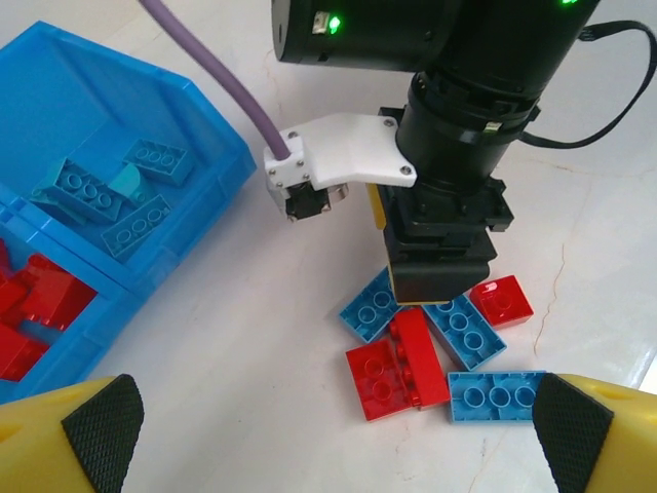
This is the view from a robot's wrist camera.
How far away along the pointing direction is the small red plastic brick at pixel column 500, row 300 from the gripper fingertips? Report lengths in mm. 173 millimeters
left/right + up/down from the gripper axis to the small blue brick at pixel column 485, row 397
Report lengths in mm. right 98 millimeters, then down 129 millimeters
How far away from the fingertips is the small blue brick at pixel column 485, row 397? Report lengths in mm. 203 millimeters
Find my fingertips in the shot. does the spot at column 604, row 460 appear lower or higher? lower
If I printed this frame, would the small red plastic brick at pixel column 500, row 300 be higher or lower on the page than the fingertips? higher
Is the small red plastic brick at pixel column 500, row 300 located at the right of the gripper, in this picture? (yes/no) yes
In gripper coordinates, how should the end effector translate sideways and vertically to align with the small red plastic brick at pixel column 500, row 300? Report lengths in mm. right 119 millimeters, then down 87 millimeters
